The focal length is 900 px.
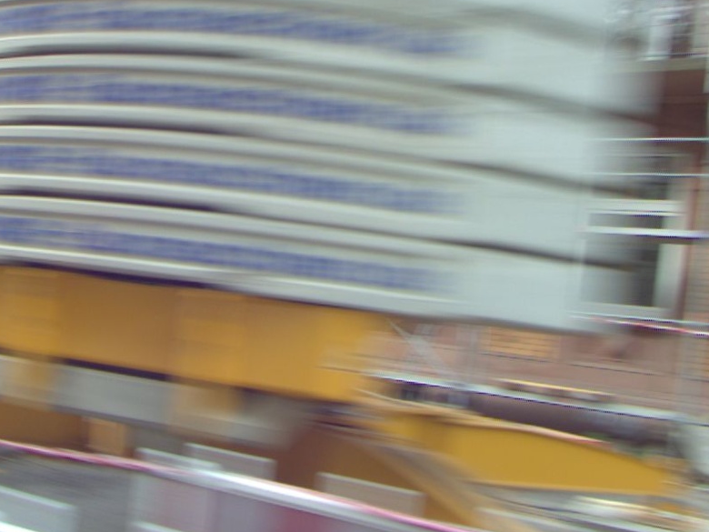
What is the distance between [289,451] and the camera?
15.4 ft

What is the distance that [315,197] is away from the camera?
130 inches

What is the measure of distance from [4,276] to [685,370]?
394 inches

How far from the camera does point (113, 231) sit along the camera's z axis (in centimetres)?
332

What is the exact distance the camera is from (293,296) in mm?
3277

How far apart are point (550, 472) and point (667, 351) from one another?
6.13 meters

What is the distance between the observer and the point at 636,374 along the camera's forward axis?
1201 cm

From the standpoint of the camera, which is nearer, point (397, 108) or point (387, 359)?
point (397, 108)

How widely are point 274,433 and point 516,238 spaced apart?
1.15 m

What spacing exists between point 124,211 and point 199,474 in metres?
2.30

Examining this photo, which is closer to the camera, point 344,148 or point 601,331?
point 344,148

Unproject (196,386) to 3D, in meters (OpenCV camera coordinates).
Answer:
(-0.63, 0.46, 3.52)

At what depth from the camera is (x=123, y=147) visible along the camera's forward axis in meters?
3.34

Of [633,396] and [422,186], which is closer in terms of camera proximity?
[422,186]

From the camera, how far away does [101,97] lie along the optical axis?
337 cm

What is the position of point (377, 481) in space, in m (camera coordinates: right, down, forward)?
(0.09, 0.92, 4.00)

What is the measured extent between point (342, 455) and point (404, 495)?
0.58 metres

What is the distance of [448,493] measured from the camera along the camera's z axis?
3.51 m

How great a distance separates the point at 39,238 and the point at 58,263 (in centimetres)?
14

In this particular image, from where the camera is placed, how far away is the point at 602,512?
23.7ft

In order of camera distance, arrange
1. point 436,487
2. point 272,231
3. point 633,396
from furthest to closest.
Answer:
point 633,396
point 436,487
point 272,231

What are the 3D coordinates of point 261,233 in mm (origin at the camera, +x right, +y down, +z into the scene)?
(-345, -115, 3272)

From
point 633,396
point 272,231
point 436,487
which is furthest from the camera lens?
point 633,396
